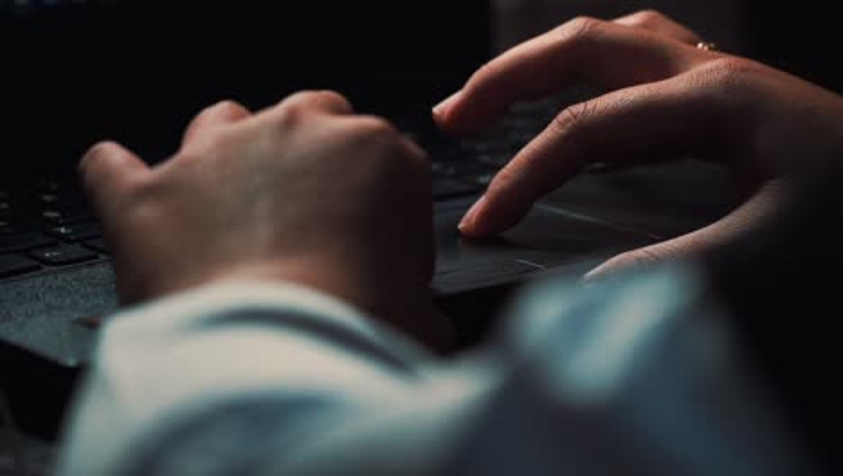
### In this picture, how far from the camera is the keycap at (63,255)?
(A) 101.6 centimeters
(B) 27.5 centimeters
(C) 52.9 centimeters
(C)

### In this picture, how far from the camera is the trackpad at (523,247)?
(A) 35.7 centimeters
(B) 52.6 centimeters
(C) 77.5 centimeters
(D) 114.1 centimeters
(B)

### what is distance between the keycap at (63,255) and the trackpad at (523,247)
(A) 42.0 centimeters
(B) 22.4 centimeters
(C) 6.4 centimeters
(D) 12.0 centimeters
(D)

